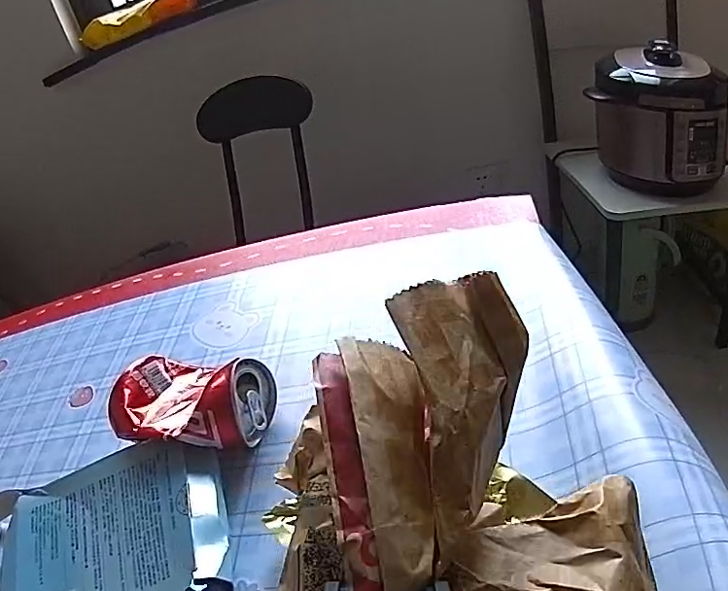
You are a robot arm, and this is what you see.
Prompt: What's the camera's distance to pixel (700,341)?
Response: 1.30 m

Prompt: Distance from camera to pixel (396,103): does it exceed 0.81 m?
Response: yep

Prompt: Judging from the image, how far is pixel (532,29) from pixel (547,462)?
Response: 1.19 m

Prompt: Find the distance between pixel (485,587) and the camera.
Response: 0.11 m

